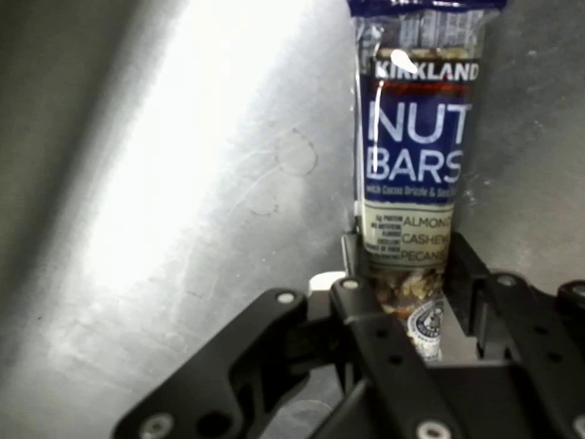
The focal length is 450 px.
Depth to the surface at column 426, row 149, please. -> The camera is 0.137 metres from the surface at column 426, row 149.
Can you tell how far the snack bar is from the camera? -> Approximately 0.137 metres.
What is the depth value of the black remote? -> I don't see the black remote anywhere in the frame.
